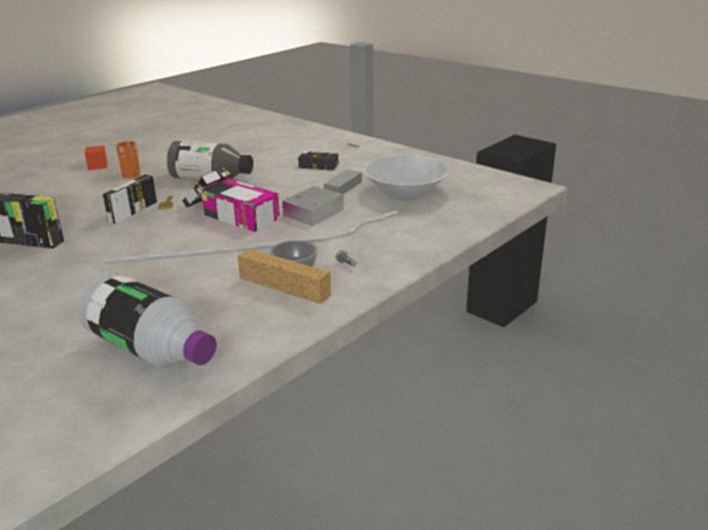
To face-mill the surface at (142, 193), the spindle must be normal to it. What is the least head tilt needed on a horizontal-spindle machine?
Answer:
0°.
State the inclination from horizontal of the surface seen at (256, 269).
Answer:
90°.
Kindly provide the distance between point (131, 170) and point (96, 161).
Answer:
3 inches.
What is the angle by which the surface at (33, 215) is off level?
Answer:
90°.
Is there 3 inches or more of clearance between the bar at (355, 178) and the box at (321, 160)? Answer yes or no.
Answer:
No.
